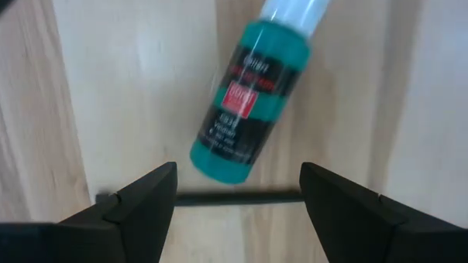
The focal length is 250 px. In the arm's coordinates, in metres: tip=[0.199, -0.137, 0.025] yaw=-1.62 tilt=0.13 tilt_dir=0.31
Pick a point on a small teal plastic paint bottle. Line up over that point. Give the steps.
Small teal plastic paint bottle: at (251, 111)
Spot straight below the gripper: (244, 161)
Gap right in the image ≈ 0.003 m
Gap up in the image ≈ 0.024 m
Image right, in the arm's axes = (cos(yaw), sin(yaw)) = (cos(-1.62), sin(-1.62)) = (-0.049, -0.999)
Image up, in the arm's axes = (-sin(yaw), cos(yaw)) = (0.999, -0.049)
Move = gap right × image right + gap up × image up = 0.003 × (-0.049, -0.999) + 0.024 × (0.999, -0.049) = (0.024, -0.004) m
Goal = tip + move = (0.199, -0.137) + (0.024, -0.004) = (0.223, -0.141) m
Distance to move = √(0.024² + (-0.004)²) = 0.024 m
Lined up already (within 0.02 m)? 0.024 ≥ 0.02, so no
